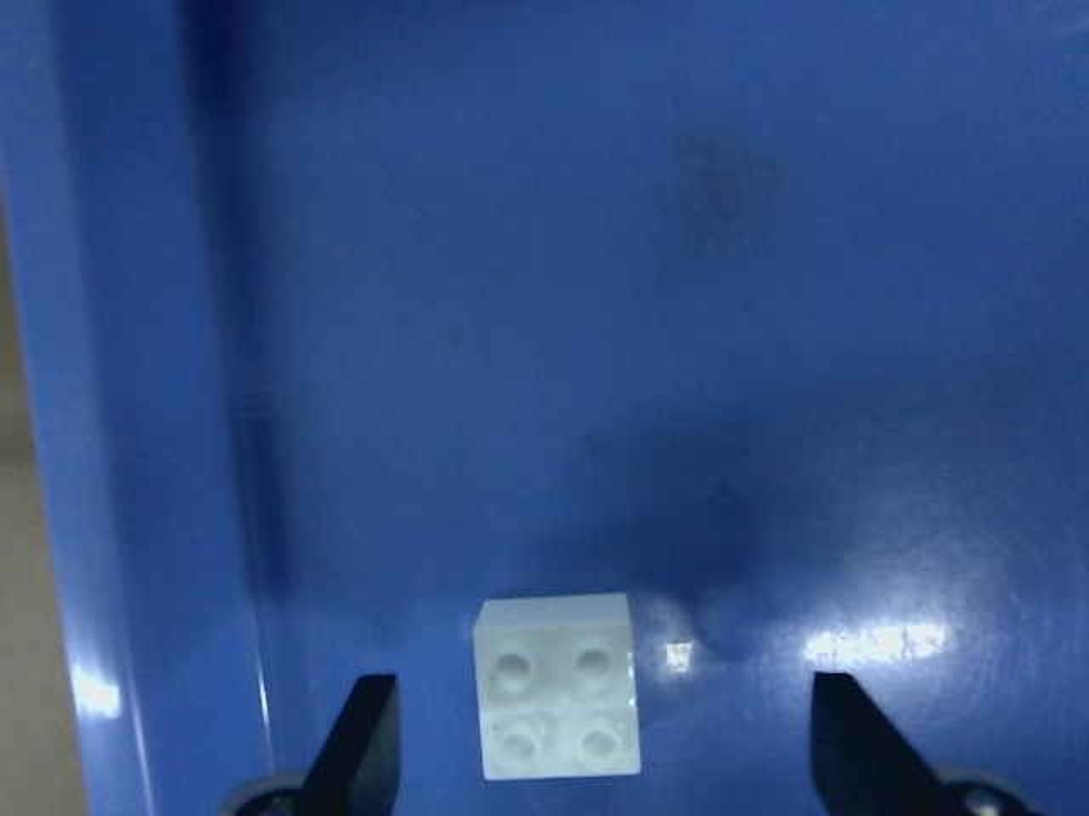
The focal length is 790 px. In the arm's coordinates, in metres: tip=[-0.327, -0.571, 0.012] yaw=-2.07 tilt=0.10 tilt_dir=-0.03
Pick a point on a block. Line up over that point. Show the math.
Block: at (553, 655)
Going straight down, the gripper lands at: (610, 694)
Offset right in the picture ≈ -0.011 m
Offset up in the picture ≈ 0.010 m
Picture right, in the arm's axes = (cos(yaw), sin(yaw)) = (cos(-2.07), sin(-2.07)) = (-0.479, -0.878)
Picture up, in the arm's axes = (-sin(yaw), cos(yaw)) = (0.878, -0.479)
Move = offset right * picture right + offset up * picture up = -0.011 * (-0.479, -0.878) + 0.010 * (0.878, -0.479) = (0.014, 0.005) m
Goal = tip + move = (-0.327, -0.571) + (0.014, 0.005) = (-0.313, -0.566) m
Distance to move = sqrt(0.014^2 + 0.005^2) = 0.015 m
Lined up before moving (within 0.02 m)? 0.015 < 0.02, so yes
